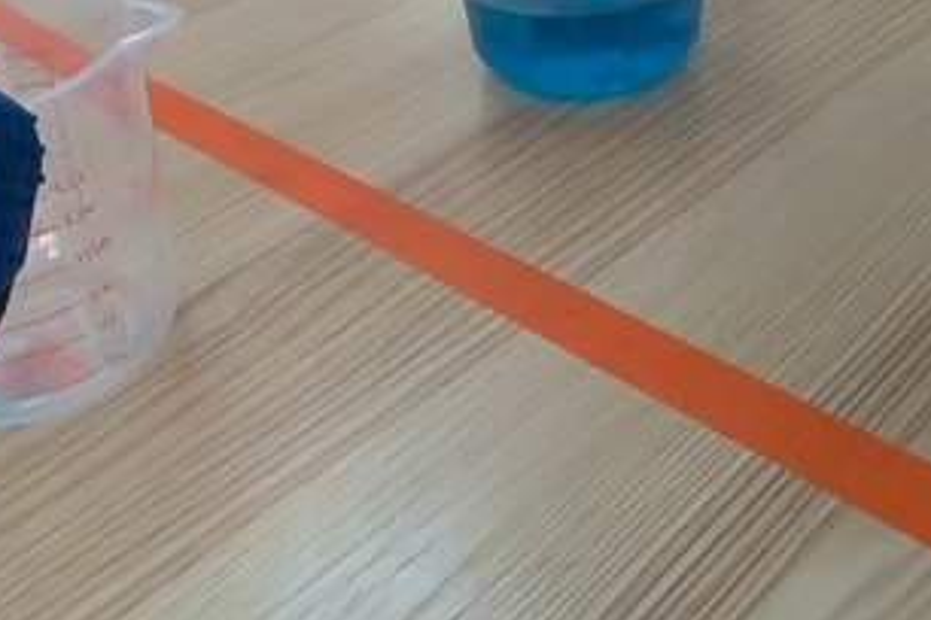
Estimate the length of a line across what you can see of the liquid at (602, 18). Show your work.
True span ≈ 7.4 cm
Edges: (471, 13), (702, 23)
Apparent span = sqrt((702 - 471)^2 + (23 - 13)^2) = 231 px
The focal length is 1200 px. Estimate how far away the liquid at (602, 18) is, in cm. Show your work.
Depth = focal length * true span / apparent span = 1200 * 7.4 / 231 = 38.4 cm
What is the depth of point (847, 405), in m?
0.259
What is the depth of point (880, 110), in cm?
36.2
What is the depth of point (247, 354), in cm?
29.9
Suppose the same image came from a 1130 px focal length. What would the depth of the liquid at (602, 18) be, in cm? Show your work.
Depth = focal length * true span / apparent span = 1130 * 7.4 / 231 = 36.2 cm
